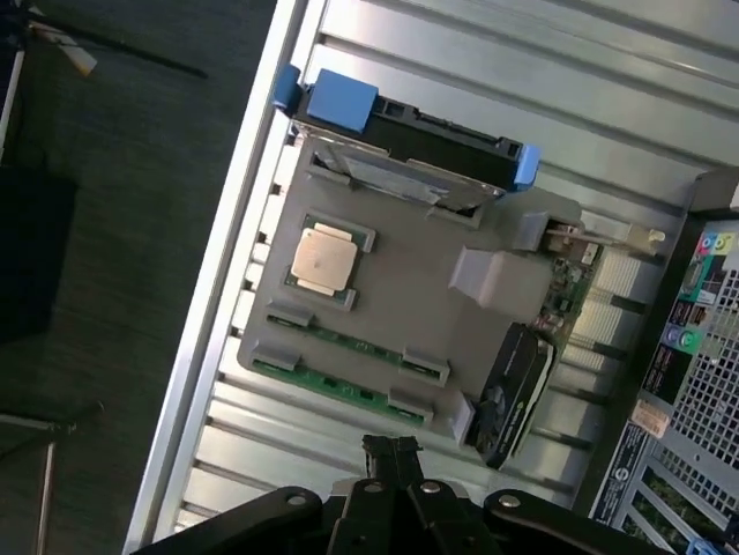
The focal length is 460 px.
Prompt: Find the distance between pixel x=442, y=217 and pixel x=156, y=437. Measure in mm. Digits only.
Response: 298

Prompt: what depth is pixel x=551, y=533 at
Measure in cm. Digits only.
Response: 9.0

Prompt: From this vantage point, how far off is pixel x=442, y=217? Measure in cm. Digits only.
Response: 31.9

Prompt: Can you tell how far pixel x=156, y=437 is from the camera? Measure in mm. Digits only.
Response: 382

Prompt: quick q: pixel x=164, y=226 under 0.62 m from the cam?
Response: no

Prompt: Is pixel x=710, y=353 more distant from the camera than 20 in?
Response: no

